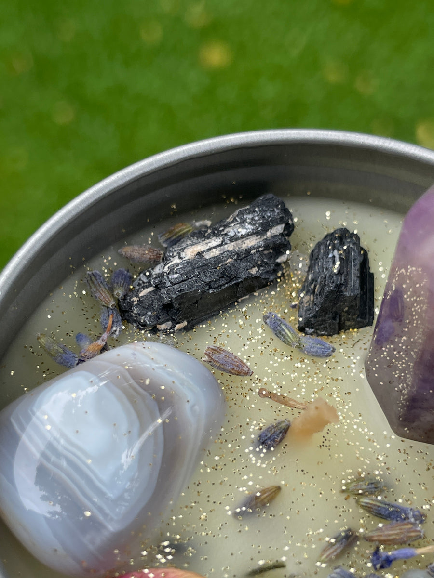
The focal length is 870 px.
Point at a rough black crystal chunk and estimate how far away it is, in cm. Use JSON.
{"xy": [212, 267], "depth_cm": 9.5}
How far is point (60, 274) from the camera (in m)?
0.097
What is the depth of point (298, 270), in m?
0.099
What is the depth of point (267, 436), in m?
0.092
